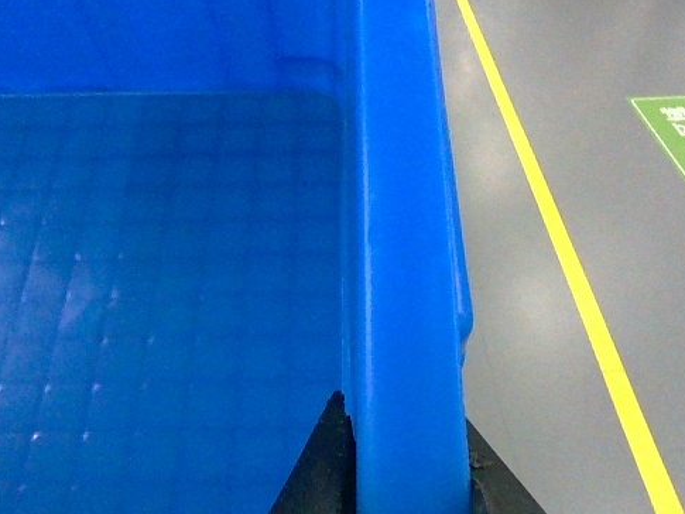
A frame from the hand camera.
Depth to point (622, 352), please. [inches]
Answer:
Approx. 52.7 inches
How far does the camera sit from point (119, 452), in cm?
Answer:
Approx. 22.9 centimetres
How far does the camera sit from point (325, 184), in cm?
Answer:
Approx. 29.2 centimetres
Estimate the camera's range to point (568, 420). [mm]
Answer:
Approx. 1210 millimetres
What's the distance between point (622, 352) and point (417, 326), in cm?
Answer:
Approx. 143.0 centimetres
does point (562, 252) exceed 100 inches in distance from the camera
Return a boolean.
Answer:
False
